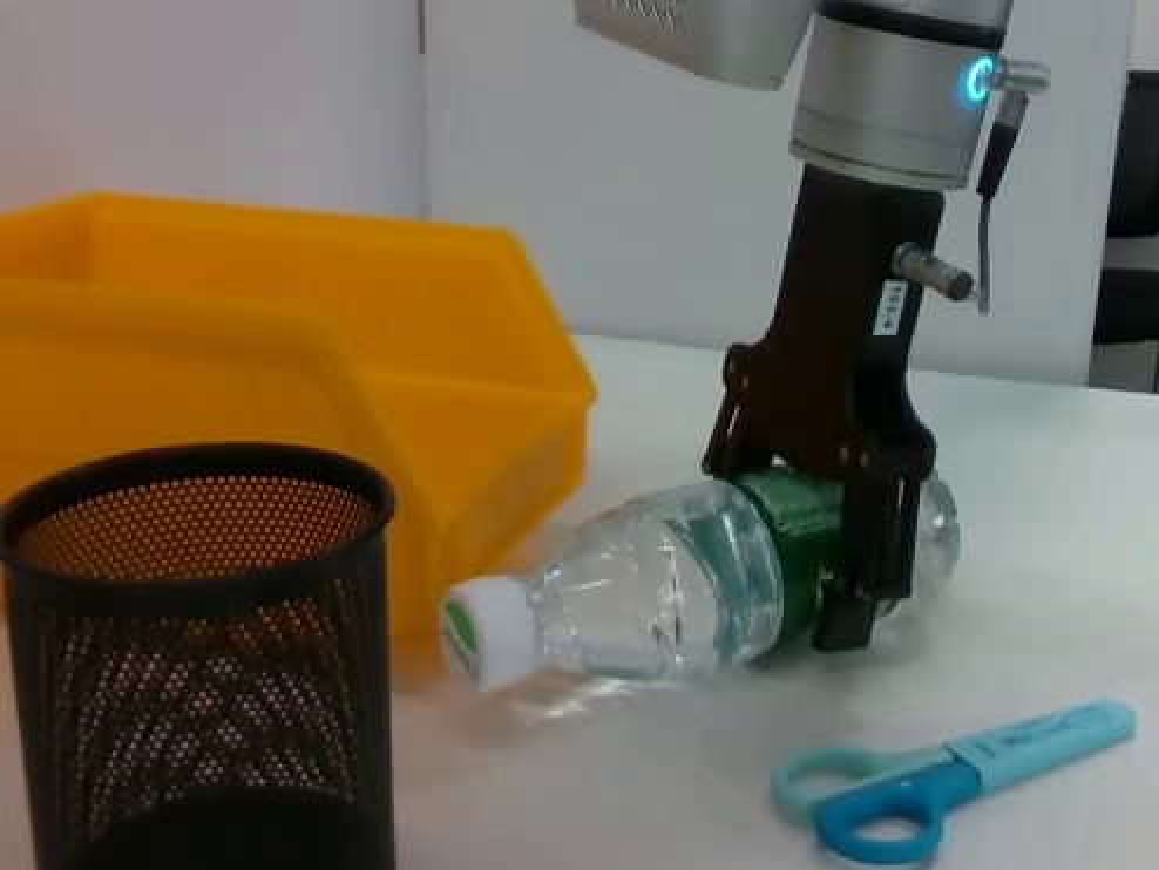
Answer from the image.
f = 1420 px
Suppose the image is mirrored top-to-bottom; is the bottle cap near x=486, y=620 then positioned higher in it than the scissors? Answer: No.
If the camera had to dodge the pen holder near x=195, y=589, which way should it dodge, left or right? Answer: Right.
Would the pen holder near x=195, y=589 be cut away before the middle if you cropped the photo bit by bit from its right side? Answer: No.
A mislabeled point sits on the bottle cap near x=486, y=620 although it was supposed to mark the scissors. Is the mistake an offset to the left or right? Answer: Left.
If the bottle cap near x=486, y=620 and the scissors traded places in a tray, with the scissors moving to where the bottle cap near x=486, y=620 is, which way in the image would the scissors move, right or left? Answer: Left.
